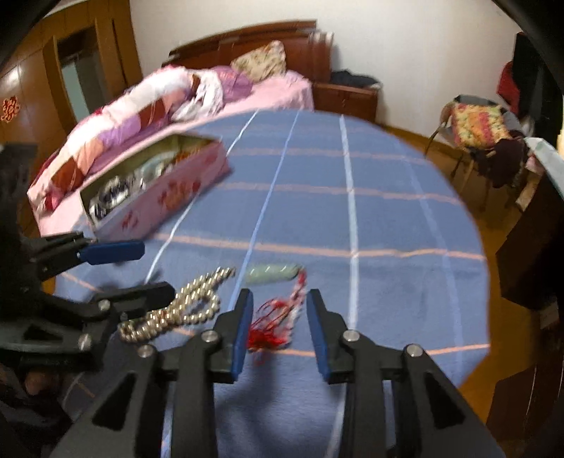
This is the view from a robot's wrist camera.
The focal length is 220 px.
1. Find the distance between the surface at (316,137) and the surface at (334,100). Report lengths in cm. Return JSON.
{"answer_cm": 147.8}
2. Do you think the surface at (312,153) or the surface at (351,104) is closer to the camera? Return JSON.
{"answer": "surface at (312,153)"}
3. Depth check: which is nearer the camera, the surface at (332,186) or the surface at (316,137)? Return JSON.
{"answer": "surface at (332,186)"}
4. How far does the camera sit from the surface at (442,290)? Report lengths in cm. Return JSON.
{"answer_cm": 13.6}
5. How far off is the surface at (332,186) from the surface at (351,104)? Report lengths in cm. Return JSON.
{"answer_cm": 159.3}
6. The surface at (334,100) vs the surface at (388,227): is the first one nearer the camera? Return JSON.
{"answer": false}
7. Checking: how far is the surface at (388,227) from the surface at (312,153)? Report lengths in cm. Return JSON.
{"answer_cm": 16.5}
